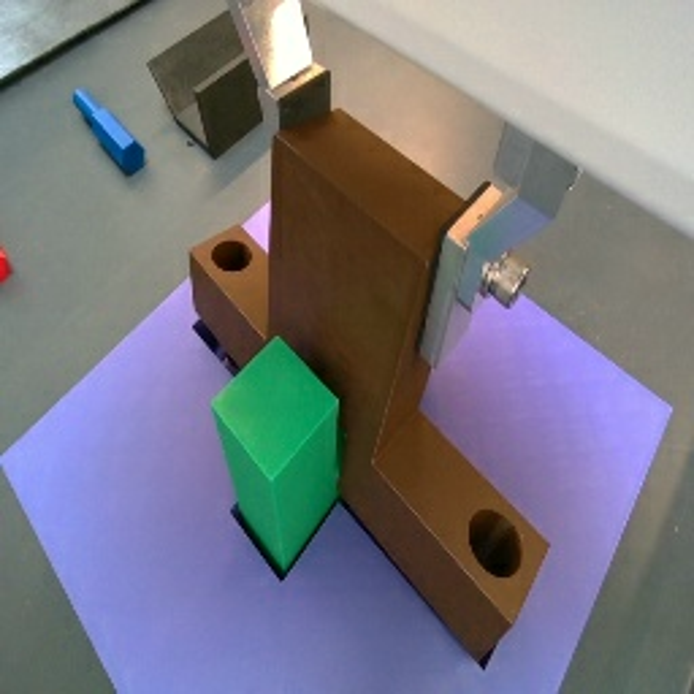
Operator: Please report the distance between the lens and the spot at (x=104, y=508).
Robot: It's about 18.9 cm away.
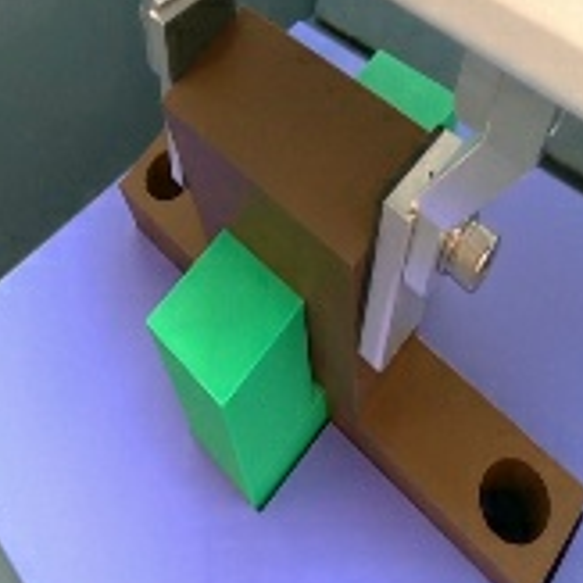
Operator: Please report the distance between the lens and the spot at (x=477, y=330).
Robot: It's about 20.8 cm away.
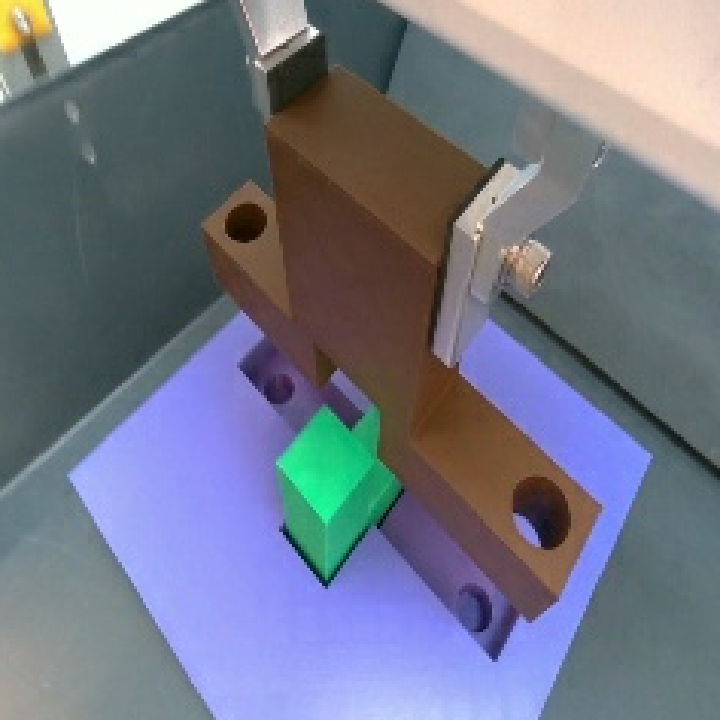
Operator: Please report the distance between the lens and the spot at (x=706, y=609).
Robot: It's about 29.3 cm away.
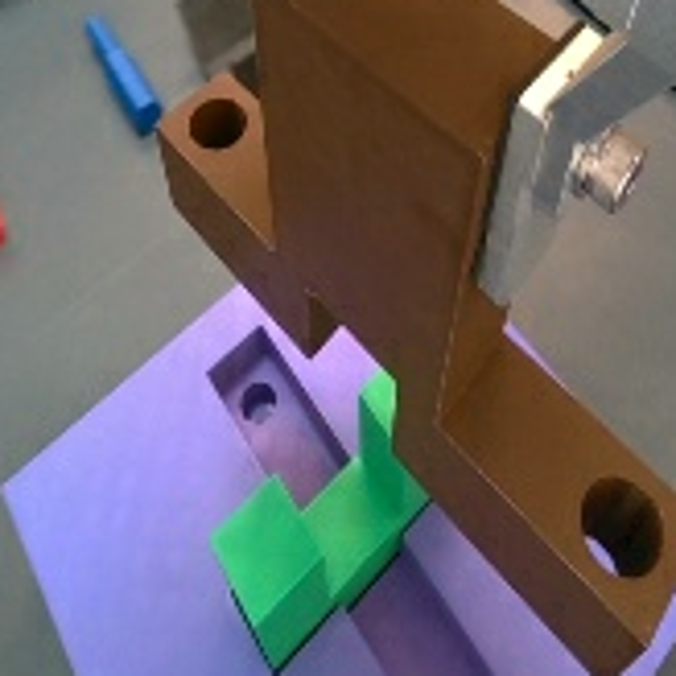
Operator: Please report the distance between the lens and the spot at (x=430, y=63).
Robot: It's about 13.0 cm away.
